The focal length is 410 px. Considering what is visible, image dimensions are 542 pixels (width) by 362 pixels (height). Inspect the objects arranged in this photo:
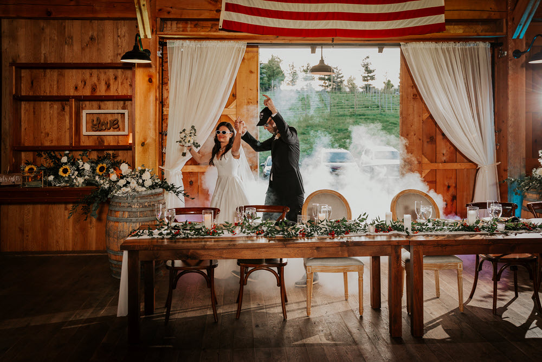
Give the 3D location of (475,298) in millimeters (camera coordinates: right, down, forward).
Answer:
(1764, 1014, 3572)

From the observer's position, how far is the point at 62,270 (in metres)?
4.48

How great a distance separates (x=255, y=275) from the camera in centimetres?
435

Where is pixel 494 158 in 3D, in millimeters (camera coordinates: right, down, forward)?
(2935, -292, 5453)

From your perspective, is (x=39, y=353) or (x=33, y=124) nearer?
(x=39, y=353)

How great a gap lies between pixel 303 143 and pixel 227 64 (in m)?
1.86

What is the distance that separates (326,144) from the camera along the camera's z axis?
667cm

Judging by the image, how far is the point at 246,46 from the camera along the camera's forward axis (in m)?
5.41

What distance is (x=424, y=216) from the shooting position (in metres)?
3.19

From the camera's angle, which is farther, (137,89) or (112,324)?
(137,89)

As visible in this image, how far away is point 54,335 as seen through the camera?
2.89 metres

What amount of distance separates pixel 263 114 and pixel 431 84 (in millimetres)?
2333

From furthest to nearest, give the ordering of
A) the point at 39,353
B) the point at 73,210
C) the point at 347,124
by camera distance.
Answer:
the point at 347,124 > the point at 73,210 > the point at 39,353

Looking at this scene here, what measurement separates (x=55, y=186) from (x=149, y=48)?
6.79ft

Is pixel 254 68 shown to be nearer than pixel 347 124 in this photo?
Yes

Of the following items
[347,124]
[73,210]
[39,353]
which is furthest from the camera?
[347,124]

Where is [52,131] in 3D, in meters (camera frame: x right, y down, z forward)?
(-2.94, -0.66, 5.56)

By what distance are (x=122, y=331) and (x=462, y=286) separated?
2.58 meters

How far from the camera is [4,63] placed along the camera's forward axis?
5.46 metres

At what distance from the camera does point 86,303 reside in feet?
11.6

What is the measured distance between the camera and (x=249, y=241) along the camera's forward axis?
2797 millimetres

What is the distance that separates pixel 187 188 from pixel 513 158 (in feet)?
14.0

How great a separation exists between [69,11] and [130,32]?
2.54ft
